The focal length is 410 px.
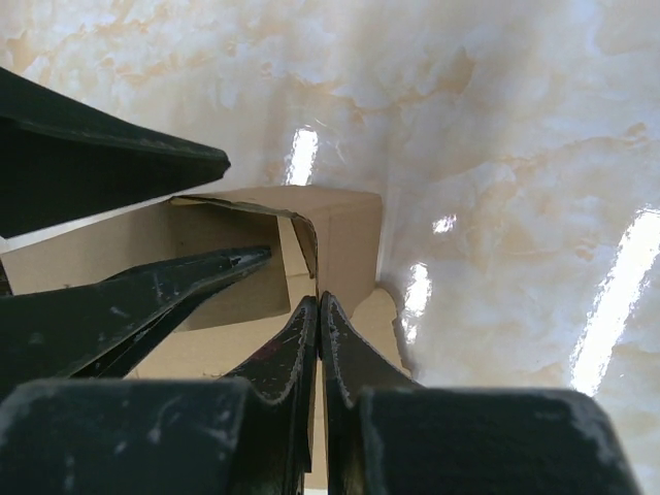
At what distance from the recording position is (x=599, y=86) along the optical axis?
0.545ft

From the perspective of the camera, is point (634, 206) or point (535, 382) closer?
point (634, 206)

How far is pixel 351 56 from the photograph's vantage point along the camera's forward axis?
21.0 cm

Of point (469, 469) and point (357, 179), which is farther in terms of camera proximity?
point (357, 179)

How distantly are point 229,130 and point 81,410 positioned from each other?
239 mm

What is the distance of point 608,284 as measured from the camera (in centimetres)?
17.6

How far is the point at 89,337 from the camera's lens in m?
0.080

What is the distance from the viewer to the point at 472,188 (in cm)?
19.4

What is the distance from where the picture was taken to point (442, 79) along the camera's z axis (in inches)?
7.57

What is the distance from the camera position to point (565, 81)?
0.171 m

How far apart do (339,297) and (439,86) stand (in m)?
0.113

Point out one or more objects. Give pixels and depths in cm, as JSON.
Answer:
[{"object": "paper box", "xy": [345, 237], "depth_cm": 16.6}]

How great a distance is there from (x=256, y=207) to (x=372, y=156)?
95 mm

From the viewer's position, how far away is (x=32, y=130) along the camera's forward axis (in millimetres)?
89

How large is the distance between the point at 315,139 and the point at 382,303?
0.322ft

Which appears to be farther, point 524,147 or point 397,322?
point 397,322

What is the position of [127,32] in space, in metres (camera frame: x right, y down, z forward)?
(-0.139, -0.150, 0.274)

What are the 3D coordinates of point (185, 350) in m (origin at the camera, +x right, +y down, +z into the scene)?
(-0.099, 0.068, 0.276)
